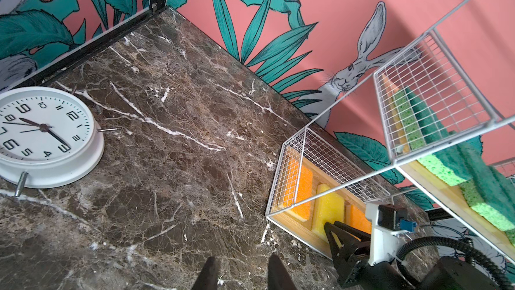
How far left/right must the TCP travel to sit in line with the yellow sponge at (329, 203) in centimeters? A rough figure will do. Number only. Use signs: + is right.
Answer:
21
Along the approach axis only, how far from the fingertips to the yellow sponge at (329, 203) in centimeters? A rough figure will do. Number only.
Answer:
29
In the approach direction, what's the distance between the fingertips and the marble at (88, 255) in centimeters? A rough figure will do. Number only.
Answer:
11
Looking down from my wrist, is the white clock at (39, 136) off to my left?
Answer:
Yes.
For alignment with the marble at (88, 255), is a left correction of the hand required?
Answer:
Yes.
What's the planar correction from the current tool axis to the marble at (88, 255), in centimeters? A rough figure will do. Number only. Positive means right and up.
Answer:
(-19, -13)
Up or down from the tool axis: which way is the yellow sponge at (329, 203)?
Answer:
down
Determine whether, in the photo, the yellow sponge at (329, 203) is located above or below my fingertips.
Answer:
Above.
